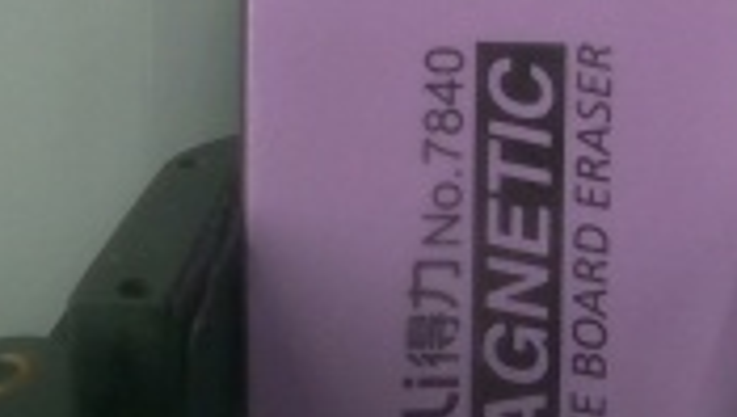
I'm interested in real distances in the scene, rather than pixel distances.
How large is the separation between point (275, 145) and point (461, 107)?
0.64 inches

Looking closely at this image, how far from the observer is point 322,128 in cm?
7.8

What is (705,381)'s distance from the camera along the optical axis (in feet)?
0.261

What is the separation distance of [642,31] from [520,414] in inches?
1.37

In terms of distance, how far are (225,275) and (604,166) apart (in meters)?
0.033

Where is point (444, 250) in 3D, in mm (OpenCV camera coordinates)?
(6, 3, 78)

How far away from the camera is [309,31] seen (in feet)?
0.258

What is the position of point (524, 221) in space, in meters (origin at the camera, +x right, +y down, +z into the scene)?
(0.013, 0.001, 0.078)

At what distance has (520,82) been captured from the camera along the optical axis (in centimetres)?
7.8

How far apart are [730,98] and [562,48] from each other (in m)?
0.016

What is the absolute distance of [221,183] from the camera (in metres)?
0.086

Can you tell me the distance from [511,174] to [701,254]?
18 mm

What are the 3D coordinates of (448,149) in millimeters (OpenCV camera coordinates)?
(7, -5, 78)

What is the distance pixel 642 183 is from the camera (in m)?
0.078

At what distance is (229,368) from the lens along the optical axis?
0.254 ft

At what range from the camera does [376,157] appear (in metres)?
0.078

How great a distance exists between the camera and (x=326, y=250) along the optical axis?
7.8 centimetres
